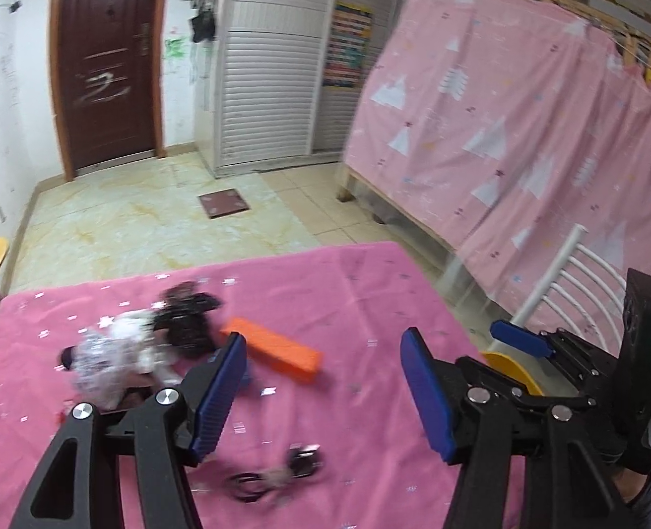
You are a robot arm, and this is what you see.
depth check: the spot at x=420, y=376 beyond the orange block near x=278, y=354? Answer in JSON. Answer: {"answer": false}
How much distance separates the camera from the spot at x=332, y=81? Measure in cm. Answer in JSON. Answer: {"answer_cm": 197.6}
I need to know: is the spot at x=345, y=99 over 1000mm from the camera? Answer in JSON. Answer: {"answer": true}
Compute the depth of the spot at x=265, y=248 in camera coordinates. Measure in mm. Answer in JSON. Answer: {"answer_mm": 1536}
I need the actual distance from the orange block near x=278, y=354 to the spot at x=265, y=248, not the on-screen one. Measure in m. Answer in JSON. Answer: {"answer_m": 1.315}
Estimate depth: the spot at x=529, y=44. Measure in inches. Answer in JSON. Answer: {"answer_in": 32.8}
